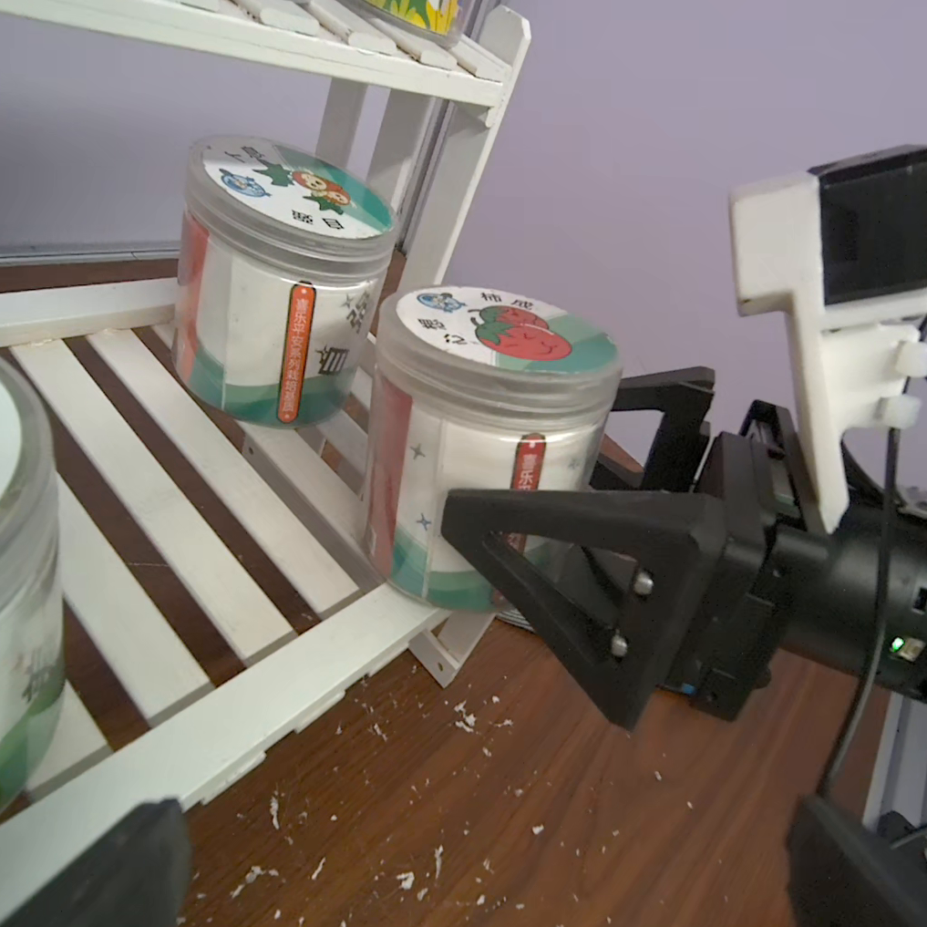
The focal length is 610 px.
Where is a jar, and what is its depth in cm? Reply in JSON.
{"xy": [499, 373], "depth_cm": 18.3}
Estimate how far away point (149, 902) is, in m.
0.09
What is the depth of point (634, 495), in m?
0.17
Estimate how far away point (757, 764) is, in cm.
43.1
